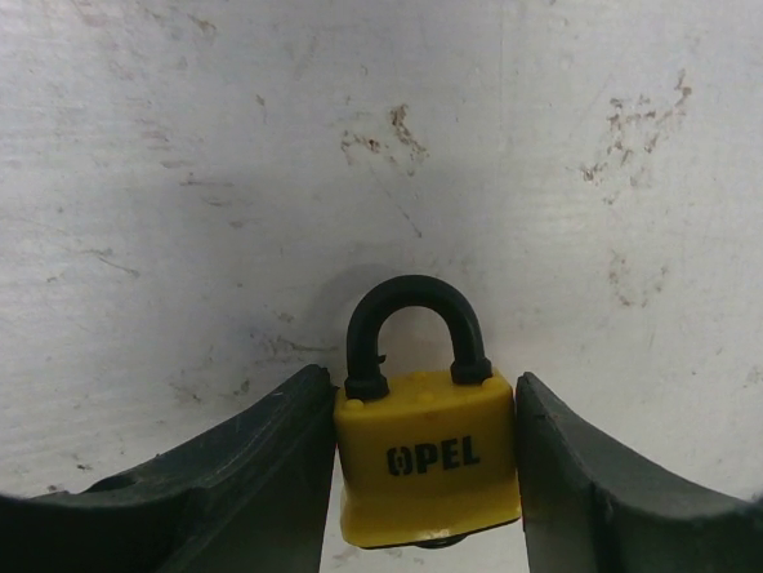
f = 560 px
**the yellow padlock, width
Round it.**
4 cm.

**Length of the yellow padlock (longest side)? Round it.**
7 cm.

**The yellow padlock — depth? Round it.**
13 cm.

